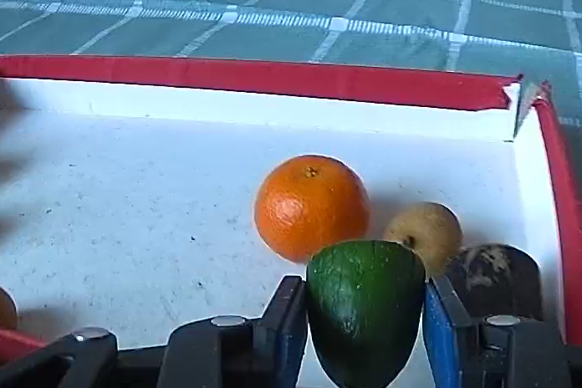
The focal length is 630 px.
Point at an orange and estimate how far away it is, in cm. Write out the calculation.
Location: (312, 202)
Endpoints: (255, 227), (362, 182)
Size in the image = sqrt((362 - 255)^2 + (227 - 182)^2) = 116 px
Actual size: about 4.4 cm
Depth = focal length * actual size / size in the image = 630 * 4.4 / 116 = 23.9 cm
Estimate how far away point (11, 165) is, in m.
0.291
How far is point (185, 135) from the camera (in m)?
0.318
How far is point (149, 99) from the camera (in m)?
0.332
